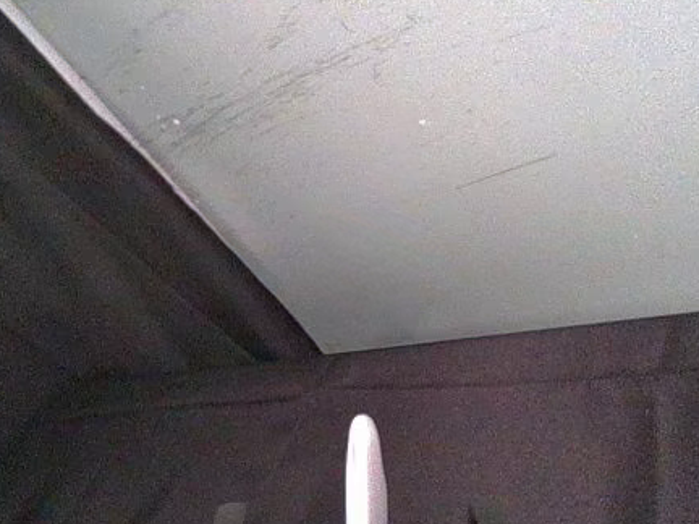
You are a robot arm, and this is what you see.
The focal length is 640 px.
Operator: Tell me the distance from the viewpoint to the spot at (201,246).
Robot: 95.4 cm.
Operator: Which object lies further away from the lens, the spot at (526,427) or the spot at (487,154)?
Robot: The spot at (487,154).
Operator: Estimate the distance from the camera to the spot at (416,84).
Robot: 67.8 cm.
Operator: How much greater is the camera distance to the spot at (536,319) than to the spot at (481,107)?
Robot: 18.8 cm.
